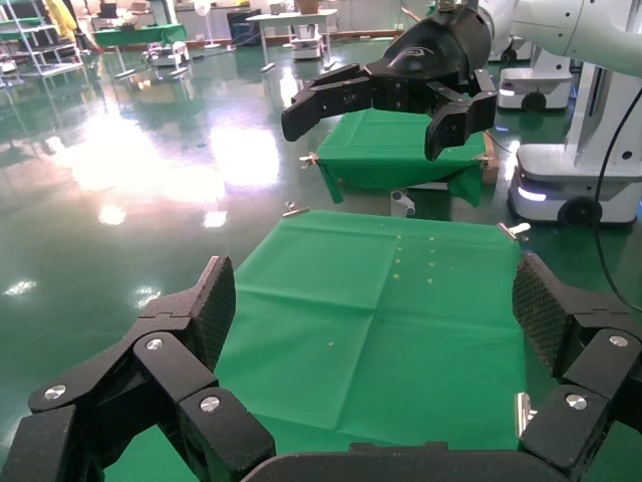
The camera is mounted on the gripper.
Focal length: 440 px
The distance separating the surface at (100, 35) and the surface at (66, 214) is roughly four hundred forty-six centimetres.
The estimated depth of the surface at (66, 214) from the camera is two hundred seventy-five centimetres.
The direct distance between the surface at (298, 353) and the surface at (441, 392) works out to twenty-four centimetres.
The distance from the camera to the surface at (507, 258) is ninety-four centimetres.
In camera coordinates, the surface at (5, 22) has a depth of five hundred ninety-one centimetres.
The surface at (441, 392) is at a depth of sixty-six centimetres.
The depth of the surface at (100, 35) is six hundred seven centimetres.
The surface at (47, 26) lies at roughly six hundred twenty-six centimetres from the camera.
